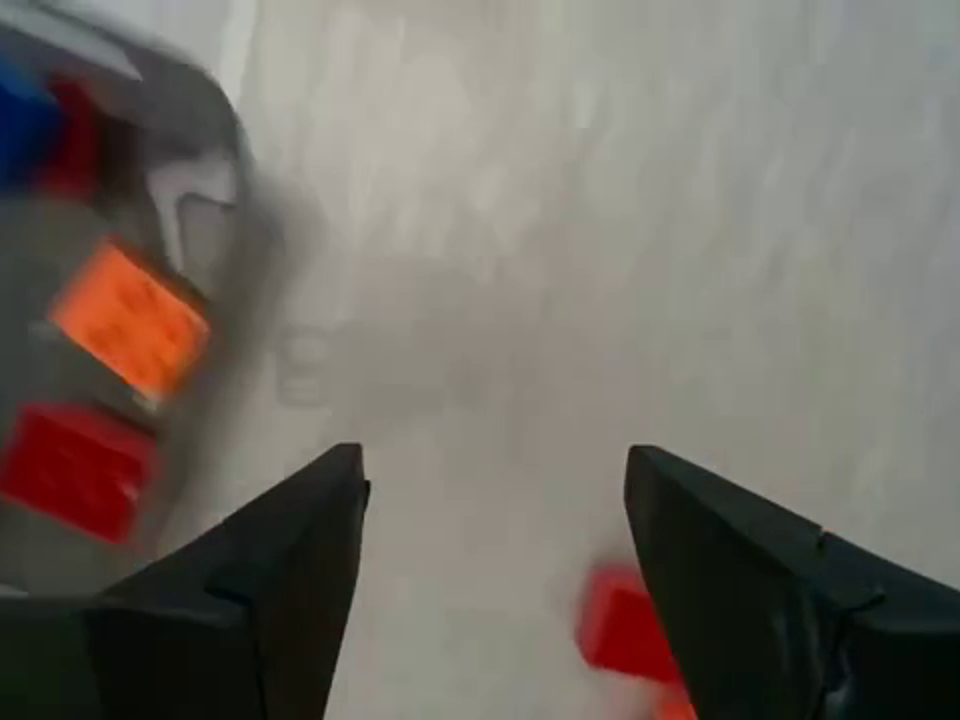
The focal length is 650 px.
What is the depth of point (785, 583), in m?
0.064
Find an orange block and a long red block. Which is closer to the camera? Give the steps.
Orange block: pixel (125, 319), depth ≈ 20.7 cm
Long red block: pixel (623, 643), depth ≈ 23.1 cm
Comparison: 20.7 < 23.1
Closer: orange block
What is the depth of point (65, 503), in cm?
20.7
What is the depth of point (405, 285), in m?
0.240
